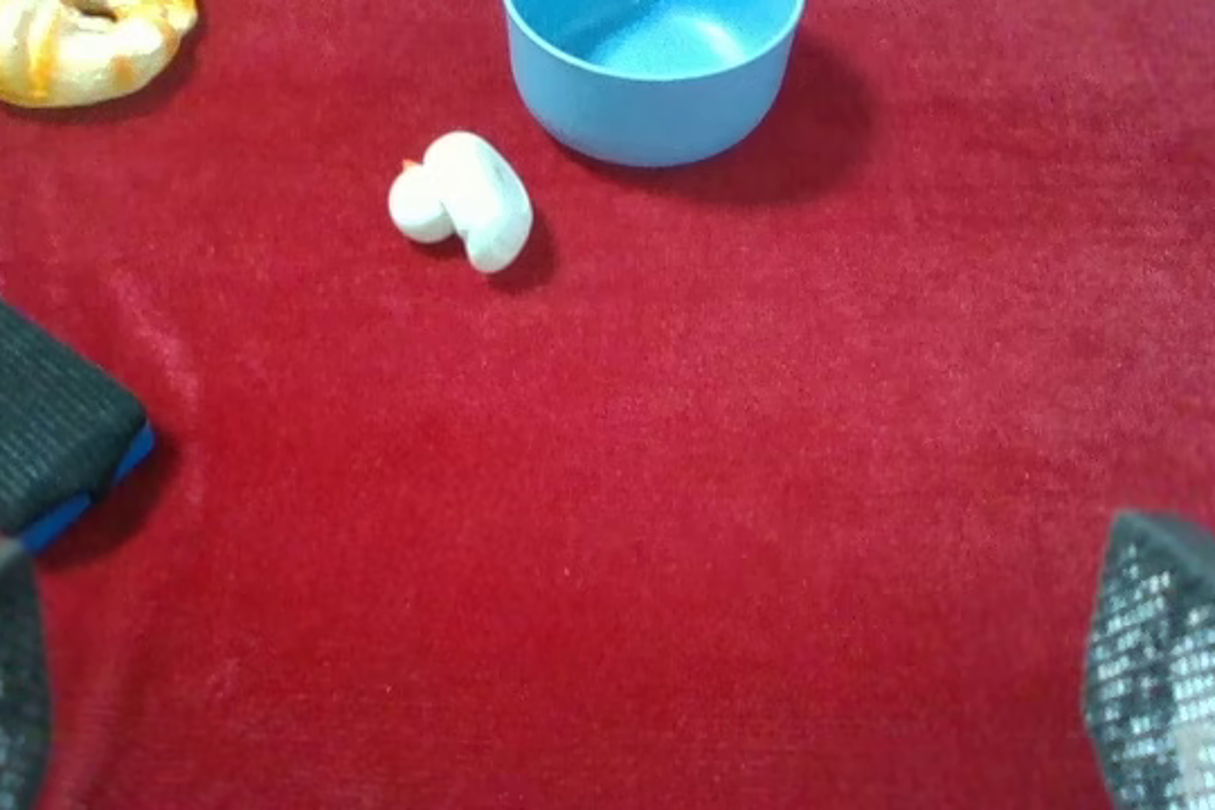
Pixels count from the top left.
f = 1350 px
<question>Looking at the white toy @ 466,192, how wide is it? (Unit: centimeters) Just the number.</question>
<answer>3.5</answer>
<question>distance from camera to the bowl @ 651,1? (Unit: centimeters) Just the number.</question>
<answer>58.5</answer>
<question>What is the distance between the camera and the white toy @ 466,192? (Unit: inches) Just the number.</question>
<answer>18.8</answer>
